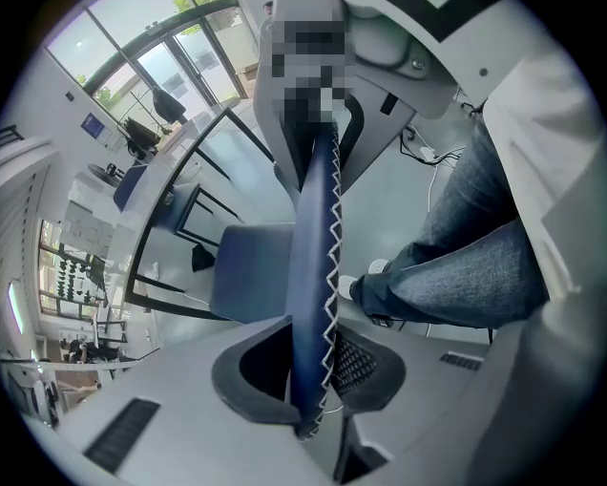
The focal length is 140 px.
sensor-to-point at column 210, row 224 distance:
1.26 meters.
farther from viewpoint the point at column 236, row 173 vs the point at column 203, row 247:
The point at column 236, row 173.
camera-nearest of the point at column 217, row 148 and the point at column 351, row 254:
The point at column 351, row 254.
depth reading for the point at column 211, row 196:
0.95 meters.
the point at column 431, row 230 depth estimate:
0.30 meters.
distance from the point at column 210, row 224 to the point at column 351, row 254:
1.29 meters.
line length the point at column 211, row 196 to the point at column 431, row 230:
1.25 meters.
